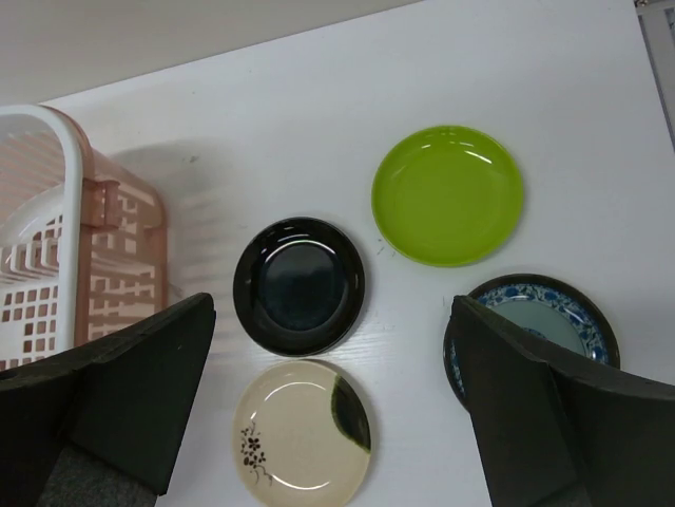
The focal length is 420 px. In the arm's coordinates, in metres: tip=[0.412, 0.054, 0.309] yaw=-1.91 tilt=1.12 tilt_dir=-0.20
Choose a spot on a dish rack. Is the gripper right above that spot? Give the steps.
Dish rack: pixel (82, 224)
Where the gripper would land: (418, 332)
Offset right in the image ≈ -0.265 m
Offset up in the image ≈ 0.086 m
Image right, in the arm's axes = (cos(yaw), sin(yaw)) = (cos(-1.91), sin(-1.91)) = (-0.333, -0.943)
Image up, in the arm's axes = (-sin(yaw), cos(yaw)) = (0.943, -0.333)
Move = offset right * image right + offset up * image up = -0.265 * (-0.333, -0.943) + 0.086 * (0.943, -0.333) = (0.169, 0.221) m
Goal = tip + move = (0.412, 0.054) + (0.169, 0.221) = (0.581, 0.275) m
Distance to move = sqrt(0.169^2 + 0.221^2) = 0.278 m
Lined up (within 0.02 m)? 0.278 >= 0.02, so no
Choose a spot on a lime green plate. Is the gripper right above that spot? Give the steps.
Lime green plate: pixel (446, 185)
Where the gripper would land: (418, 332)
Offset right in the image ≈ 0.034 m
Offset up in the image ≈ 0.152 m
Image right, in the arm's axes = (cos(yaw), sin(yaw)) = (cos(-1.91), sin(-1.91)) = (-0.333, -0.943)
Image up, in the arm's axes = (-sin(yaw), cos(yaw)) = (0.943, -0.333)
Move = offset right * image right + offset up * image up = 0.034 * (-0.333, -0.943) + 0.152 * (0.943, -0.333) = (0.132, -0.083) m
Goal = tip + move = (0.412, 0.054) + (0.132, -0.083) = (0.544, -0.029) m
Distance to move = sqrt(0.132^2 + (-0.083)^2) = 0.156 m
Lined up (within 0.02 m)? 0.156 >= 0.02, so no
